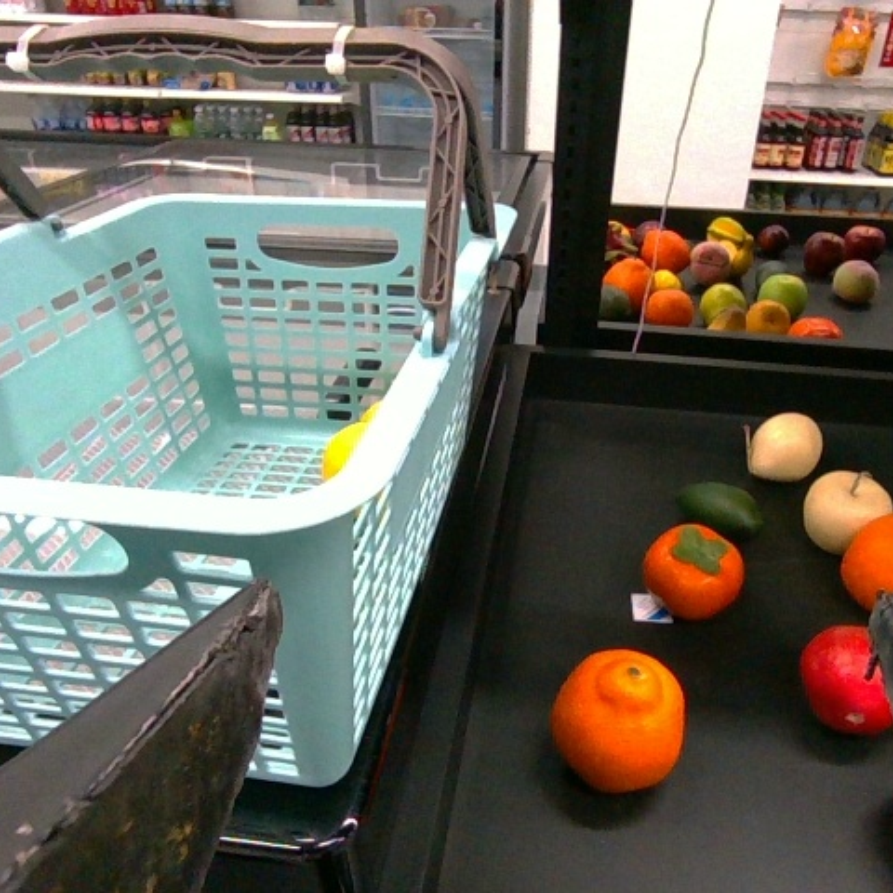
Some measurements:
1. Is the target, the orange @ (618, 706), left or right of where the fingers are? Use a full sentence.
The lateral correction needed for the orange @ (618, 706) is to the right.
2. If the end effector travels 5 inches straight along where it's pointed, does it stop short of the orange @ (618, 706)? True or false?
true
